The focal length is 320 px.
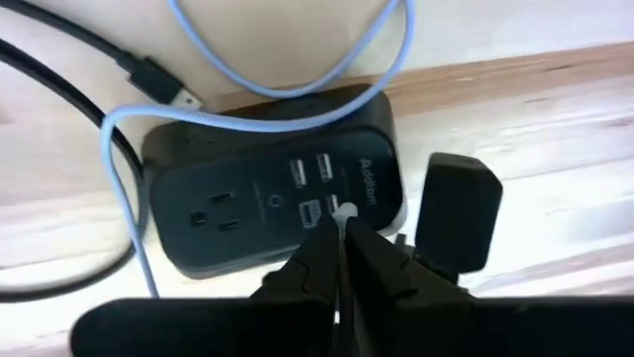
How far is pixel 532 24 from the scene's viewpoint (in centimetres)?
17.8

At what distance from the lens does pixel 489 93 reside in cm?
19.8

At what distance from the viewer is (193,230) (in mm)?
142

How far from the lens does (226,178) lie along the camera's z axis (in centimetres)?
13.8

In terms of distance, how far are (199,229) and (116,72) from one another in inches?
3.42

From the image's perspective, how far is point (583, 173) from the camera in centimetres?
25.4

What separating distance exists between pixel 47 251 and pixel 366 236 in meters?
0.22

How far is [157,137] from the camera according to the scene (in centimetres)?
15.9

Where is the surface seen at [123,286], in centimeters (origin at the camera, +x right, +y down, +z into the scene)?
(-13.9, 7.9, 23.0)

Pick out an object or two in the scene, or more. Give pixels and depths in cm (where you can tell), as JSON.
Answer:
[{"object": "white USB plug", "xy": [344, 212]}, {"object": "loose USB plug", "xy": [159, 81], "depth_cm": 15.4}]

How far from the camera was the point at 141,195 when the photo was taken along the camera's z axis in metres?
0.19

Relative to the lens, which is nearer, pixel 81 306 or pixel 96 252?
pixel 96 252

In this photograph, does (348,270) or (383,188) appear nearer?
(348,270)

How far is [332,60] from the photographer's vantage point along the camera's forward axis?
170 millimetres

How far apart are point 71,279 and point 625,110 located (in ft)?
1.32

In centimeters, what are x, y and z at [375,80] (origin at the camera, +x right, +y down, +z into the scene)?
(3.4, -5.4, 18.1)

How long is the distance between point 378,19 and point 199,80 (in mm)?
96
